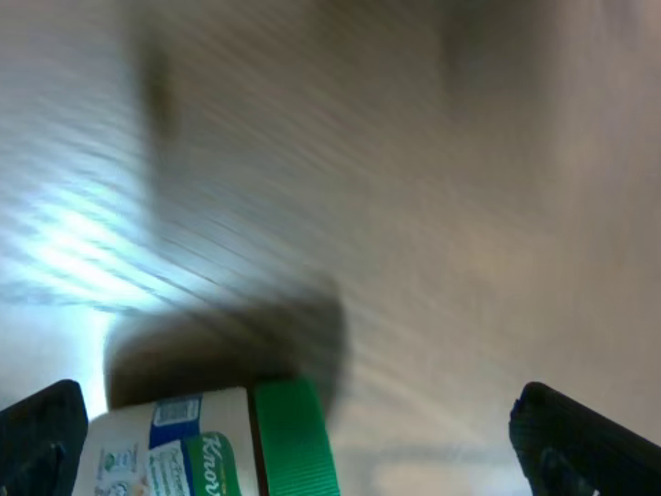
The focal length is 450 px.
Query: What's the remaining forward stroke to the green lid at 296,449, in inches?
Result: 1.1
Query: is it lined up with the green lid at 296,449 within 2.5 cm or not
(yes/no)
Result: no
